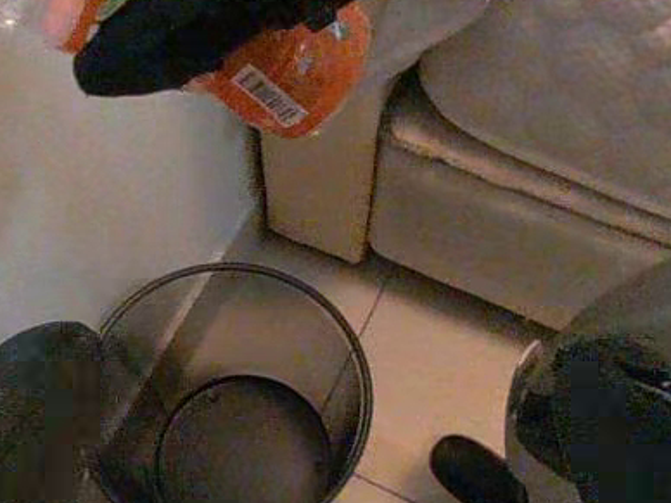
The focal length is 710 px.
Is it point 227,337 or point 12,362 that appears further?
point 227,337

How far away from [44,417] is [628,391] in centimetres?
6.7

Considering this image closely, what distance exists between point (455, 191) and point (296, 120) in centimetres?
46.6

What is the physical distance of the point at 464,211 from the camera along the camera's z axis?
71.2 centimetres

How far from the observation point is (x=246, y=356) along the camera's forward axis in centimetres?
76.8

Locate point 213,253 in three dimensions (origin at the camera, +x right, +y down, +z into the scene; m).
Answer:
(-0.138, 0.003, 0.792)

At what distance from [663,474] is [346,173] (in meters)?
0.656

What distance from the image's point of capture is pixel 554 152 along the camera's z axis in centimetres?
61.6

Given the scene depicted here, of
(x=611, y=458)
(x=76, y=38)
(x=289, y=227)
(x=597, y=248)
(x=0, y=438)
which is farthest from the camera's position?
(x=289, y=227)

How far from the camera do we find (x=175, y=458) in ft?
2.385

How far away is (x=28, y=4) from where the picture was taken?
200 millimetres

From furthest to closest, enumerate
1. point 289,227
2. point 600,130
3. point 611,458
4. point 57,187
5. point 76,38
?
point 289,227 → point 600,130 → point 57,187 → point 76,38 → point 611,458

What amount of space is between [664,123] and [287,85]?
0.416m

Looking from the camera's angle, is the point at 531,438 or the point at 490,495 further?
the point at 490,495

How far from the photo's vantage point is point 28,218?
44.9cm

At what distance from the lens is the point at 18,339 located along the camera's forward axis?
8.6 centimetres

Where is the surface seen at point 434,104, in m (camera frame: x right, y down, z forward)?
(0.084, -0.125, 0.631)

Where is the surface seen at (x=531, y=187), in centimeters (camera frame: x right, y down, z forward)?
(17.4, -5.5, 65.5)

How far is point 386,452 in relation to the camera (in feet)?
2.497

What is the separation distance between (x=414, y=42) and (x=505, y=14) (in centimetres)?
6.6

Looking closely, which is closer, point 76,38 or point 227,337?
point 76,38

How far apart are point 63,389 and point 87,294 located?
0.513m

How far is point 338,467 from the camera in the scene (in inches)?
25.77
